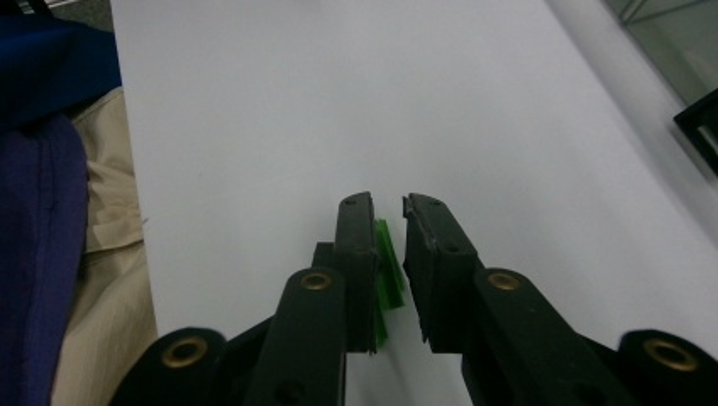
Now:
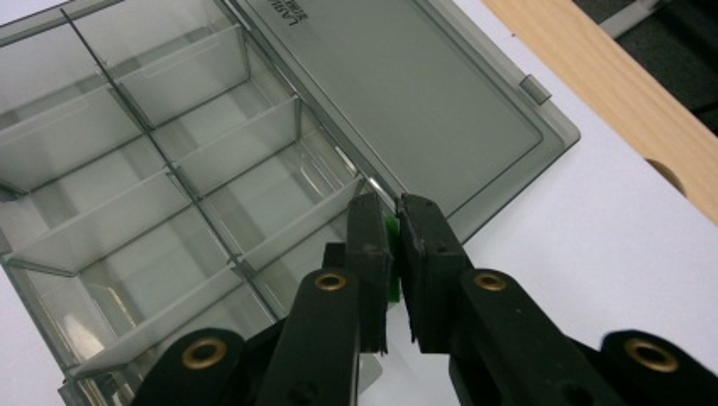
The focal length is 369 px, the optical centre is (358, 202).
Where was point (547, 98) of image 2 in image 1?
out of view
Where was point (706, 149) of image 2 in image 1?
out of view
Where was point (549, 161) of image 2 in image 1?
out of view
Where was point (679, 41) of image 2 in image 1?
out of view
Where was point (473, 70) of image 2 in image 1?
out of view
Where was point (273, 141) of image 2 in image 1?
out of view
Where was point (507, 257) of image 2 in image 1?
out of view
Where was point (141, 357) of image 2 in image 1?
out of view
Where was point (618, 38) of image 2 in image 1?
out of view
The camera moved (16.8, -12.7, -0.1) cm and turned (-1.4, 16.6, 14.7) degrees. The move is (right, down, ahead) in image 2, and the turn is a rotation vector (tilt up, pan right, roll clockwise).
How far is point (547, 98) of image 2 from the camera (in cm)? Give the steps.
Same point in image 1: out of view, so can't triangulate
Depth by eye ≈ 23.4 cm
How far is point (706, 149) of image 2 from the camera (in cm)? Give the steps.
Same point in image 1: out of view, so can't triangulate
Depth by eye ≈ 28.0 cm
